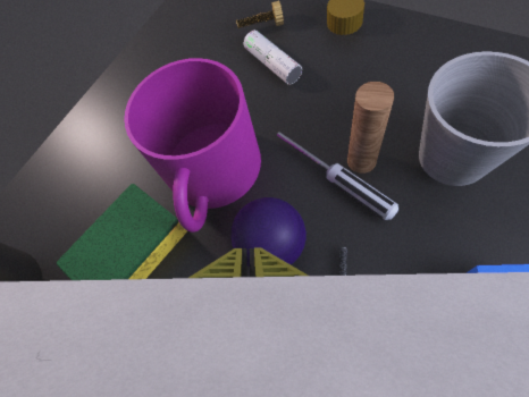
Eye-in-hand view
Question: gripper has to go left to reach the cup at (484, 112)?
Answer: No

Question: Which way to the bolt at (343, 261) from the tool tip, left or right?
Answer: right

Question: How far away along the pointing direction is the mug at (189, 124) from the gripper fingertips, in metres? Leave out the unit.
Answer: 0.227

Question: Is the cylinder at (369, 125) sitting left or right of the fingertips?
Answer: right

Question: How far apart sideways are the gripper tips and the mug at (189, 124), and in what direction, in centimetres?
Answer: left: 5.5

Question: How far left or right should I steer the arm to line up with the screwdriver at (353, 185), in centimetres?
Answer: right: 8.7

